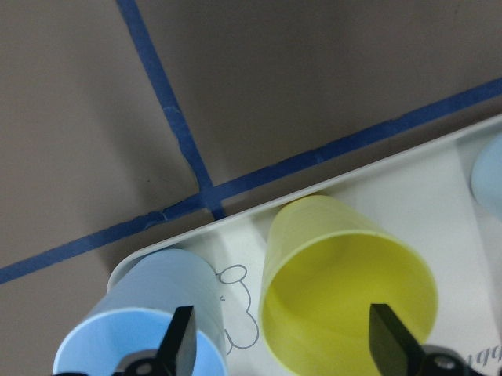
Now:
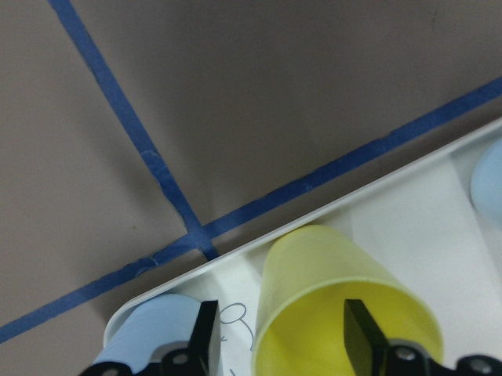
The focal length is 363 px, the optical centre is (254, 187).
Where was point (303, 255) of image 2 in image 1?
[313, 216]
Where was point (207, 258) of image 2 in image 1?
[215, 217]
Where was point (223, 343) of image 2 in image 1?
[221, 303]
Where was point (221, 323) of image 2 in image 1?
[221, 285]
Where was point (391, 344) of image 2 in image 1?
on the gripper
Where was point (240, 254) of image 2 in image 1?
[246, 216]
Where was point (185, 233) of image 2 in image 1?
[197, 191]
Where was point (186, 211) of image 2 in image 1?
[200, 170]
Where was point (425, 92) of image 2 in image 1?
[440, 79]
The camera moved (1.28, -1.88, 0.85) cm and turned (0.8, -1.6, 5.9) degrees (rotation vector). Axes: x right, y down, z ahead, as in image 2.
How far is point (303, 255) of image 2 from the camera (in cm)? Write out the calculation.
Match in image 1: (313, 216)
Lens distortion: small
With the camera's turn undone = (313, 216) rotated by (-0.8, 1.6, -5.9) degrees = (326, 214)
Disparity in y = 214 - 255 = -41 px
Pixels from centre = 214 - 187 = 27 px
Depth = (focal length × move down - pixels from centre × move ahead) / disparity = (363 × (-1.88) - 27 × 0.85) / (-41) = (-682.44 - 22.95) / (-41) = -705.39 / (-41) = 17.2 cm
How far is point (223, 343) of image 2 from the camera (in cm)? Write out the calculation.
Match in image 1: (221, 303)
Lens distortion: small
With the camera's turn undone = (221, 303) rotated by (-0.8, 1.6, -5.9) degrees = (243, 311)
Disparity in y = 311 - 343 = -32 px
Pixels from centre = 311 - 187 = 124 px
Depth = (focal length × move down - pixels from centre × move ahead) / disparity = (363 × (-1.88) - 124 × 0.85) / (-32) = (-682.44 - 105.4) / (-32) = -787.84 / (-32) = 24.6 cm
